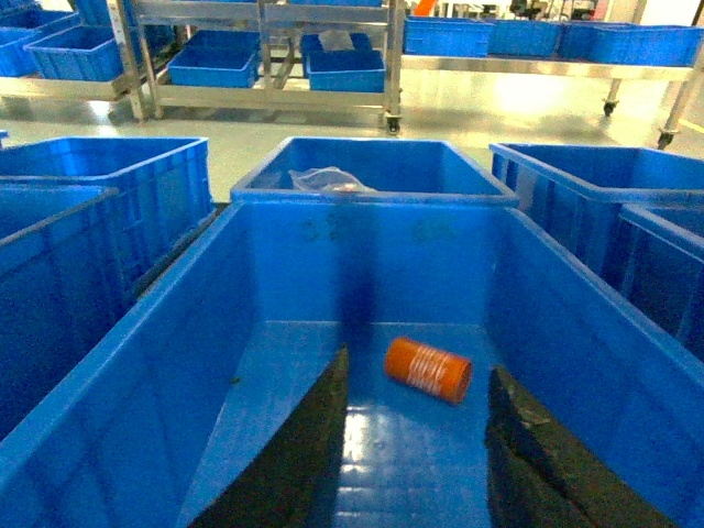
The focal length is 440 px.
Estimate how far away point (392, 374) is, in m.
0.443
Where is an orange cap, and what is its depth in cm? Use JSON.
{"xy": [441, 373], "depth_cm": 41.2}
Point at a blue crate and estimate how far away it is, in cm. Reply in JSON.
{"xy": [157, 173], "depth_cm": 71.3}
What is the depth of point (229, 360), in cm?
43.7
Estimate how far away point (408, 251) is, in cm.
52.1
